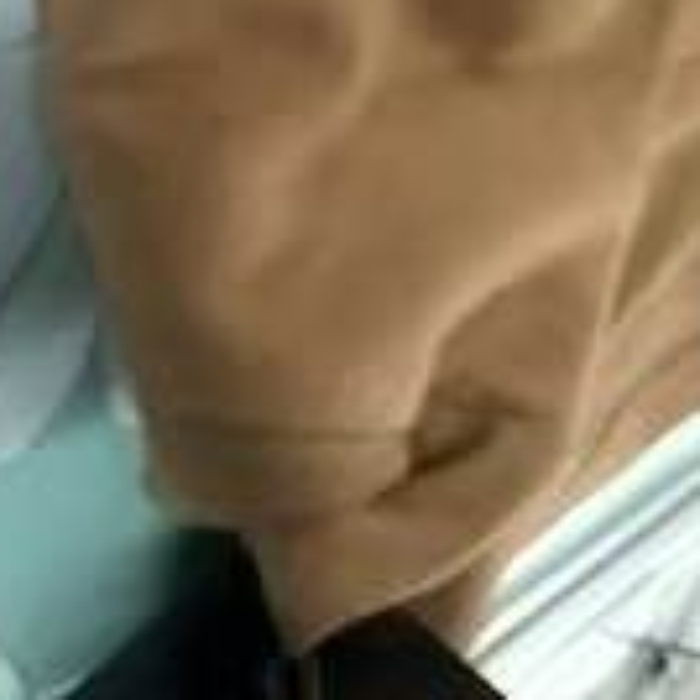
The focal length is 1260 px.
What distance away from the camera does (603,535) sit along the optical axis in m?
0.343

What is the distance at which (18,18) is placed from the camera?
11.5 cm

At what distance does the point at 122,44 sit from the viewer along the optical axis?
0.126 meters

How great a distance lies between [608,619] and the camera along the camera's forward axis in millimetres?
358

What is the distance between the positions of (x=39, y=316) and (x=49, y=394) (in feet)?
0.041

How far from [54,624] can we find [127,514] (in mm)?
20

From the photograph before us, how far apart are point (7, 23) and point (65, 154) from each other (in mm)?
18

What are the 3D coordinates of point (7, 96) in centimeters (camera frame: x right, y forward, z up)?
(-3.3, 11.9, 2.4)

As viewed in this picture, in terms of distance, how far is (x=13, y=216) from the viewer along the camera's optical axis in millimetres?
128

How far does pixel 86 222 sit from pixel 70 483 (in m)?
0.040

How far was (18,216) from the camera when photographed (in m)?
0.129

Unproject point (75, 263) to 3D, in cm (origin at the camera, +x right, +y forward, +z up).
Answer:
(-3.0, 13.8, 1.0)

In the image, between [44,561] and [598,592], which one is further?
[598,592]

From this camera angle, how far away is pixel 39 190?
0.422 feet

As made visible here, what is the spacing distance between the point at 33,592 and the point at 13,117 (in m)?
0.074

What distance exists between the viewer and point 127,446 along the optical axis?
165 millimetres

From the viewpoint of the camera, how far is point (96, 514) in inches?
6.63

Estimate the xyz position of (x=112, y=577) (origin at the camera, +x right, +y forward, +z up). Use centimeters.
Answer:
(-3.4, 18.0, -3.3)

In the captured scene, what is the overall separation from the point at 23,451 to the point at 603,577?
0.231 meters
